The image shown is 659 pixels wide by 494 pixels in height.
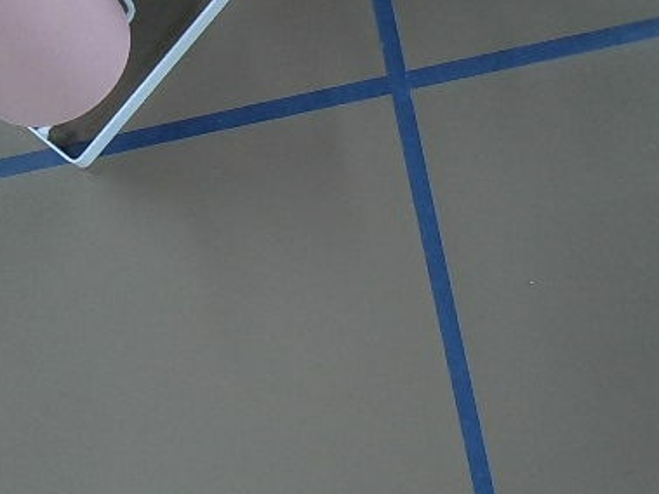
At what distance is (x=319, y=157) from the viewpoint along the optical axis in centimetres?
44.9

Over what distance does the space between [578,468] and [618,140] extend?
0.582ft

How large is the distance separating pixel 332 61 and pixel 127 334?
188 mm

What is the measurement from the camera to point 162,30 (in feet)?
1.50

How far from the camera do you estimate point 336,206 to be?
1.464 ft

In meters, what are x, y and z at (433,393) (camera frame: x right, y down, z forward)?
(0.056, 0.079, 0.433)

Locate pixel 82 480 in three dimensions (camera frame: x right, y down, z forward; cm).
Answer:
(-13.6, 12.9, 43.4)

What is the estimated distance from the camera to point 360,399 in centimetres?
43.4

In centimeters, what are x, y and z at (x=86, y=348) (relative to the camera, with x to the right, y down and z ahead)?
(-13.5, 5.6, 44.2)

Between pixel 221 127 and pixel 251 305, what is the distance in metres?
0.10

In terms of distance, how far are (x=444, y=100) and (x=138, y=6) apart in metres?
0.18

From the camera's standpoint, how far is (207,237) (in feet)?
1.47

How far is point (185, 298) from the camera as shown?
1.455 ft

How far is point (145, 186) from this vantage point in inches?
17.75

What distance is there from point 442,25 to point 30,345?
287 millimetres

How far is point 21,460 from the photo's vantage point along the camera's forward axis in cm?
43.6

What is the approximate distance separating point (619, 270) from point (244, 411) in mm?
216

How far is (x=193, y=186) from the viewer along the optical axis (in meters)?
0.45
